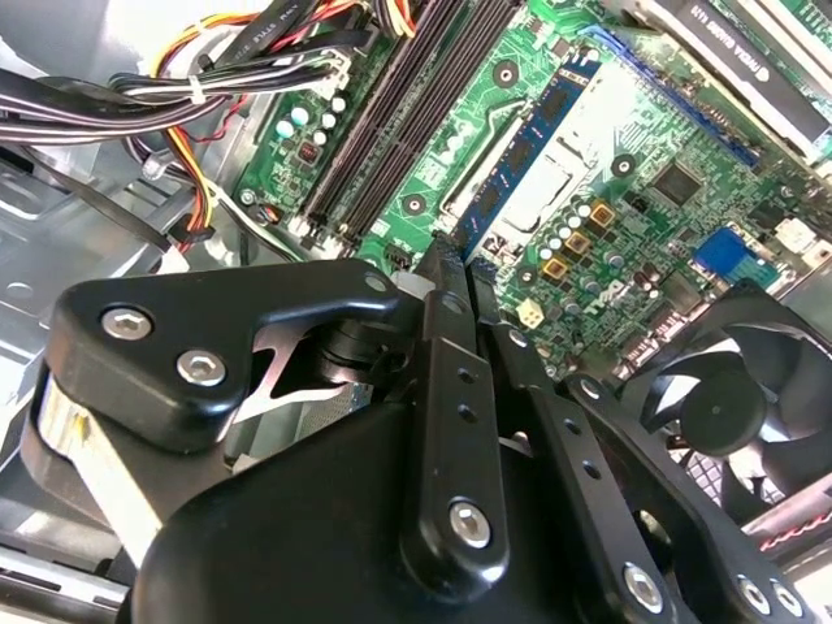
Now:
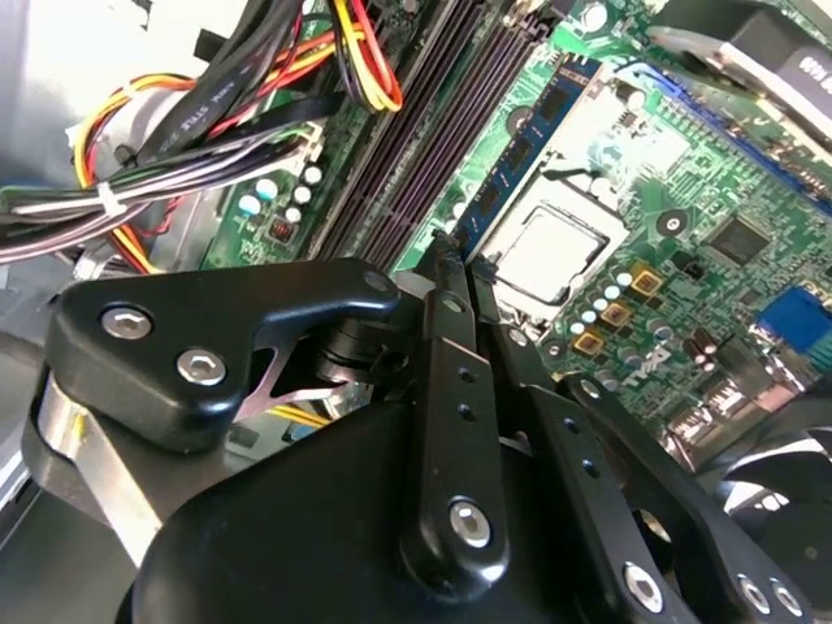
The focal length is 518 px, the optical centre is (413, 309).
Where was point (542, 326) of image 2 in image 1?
[517, 252]
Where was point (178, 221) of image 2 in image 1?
[223, 144]
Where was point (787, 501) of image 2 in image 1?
[699, 380]
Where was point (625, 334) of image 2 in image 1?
[586, 265]
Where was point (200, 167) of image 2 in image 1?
[263, 72]
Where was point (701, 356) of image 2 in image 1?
[648, 284]
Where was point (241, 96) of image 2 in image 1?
[299, 19]
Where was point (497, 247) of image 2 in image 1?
[480, 177]
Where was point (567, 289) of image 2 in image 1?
[538, 218]
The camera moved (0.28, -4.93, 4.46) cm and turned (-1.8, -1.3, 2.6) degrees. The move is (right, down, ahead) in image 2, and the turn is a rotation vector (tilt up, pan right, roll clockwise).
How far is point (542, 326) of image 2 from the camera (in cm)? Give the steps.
Same point in image 1: (517, 252)
Lens distortion: small
With the camera's turn undone = (517, 252) rotated by (1.8, 1.3, -2.6) degrees = (527, 230)
Parallax in y = 230 - 326 = -96 px
Pixels from centre = 230 - 309 = -79 px
Depth = (focal length · move down - pixels from centre · move ahead) / parallax = (518 · (-4.93) - (-79) · 4.46) / (-96) = (-2553.74 - (-352.34)) / (-96) = -2201.4 / (-96) = 22.9 cm
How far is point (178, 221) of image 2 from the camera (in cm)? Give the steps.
Same point in image 1: (223, 144)
Lens distortion: small
With the camera's turn undone = (223, 144) rotated by (1.8, 1.3, -2.6) degrees = (227, 136)
Parallax in y = 136 - 221 = -85 px
Pixels from centre = 136 - 309 = -173 px
Depth = (focal length · move down - pixels from centre · move ahead) / parallax = (518 · (-4.93) - (-173) · 4.46) / (-85) = (-2553.74 - (-771.58)) / (-85) = -1782.16 / (-85) = 21.0 cm
